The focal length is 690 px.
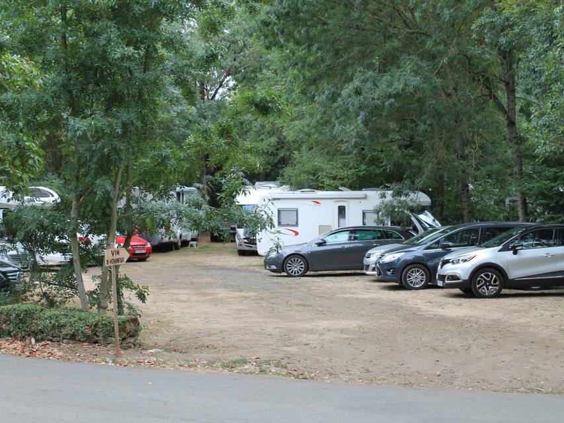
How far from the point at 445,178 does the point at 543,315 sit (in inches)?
433

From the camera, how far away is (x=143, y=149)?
993cm

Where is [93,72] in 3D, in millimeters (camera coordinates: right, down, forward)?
(-2638, -1948, 9556)

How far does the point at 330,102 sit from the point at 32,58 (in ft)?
40.1

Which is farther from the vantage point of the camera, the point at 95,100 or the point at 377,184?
the point at 377,184

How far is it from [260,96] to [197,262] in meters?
16.0

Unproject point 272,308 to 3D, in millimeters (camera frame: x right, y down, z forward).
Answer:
(-187, 1948, 13788)

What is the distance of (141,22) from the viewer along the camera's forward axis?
975 centimetres

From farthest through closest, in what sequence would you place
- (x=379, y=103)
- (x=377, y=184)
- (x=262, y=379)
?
(x=377, y=184) → (x=379, y=103) → (x=262, y=379)

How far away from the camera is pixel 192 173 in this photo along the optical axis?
34.3ft

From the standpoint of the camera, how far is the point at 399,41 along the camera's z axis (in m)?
20.4

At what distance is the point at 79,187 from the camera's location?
977 cm

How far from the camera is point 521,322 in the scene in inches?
478

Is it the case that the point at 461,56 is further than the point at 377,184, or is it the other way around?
the point at 377,184

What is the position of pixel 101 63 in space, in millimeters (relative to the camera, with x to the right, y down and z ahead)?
(-2478, -2028, 9371)

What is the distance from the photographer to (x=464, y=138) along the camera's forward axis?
72.7 ft

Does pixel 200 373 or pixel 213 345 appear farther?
pixel 213 345

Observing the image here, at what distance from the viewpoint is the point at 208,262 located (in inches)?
1026

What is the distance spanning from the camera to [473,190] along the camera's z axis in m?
25.1

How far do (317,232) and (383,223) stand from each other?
8.45 ft

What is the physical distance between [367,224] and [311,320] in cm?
1266

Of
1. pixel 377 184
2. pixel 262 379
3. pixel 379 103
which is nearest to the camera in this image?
pixel 262 379

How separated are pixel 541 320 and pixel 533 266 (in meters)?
2.75
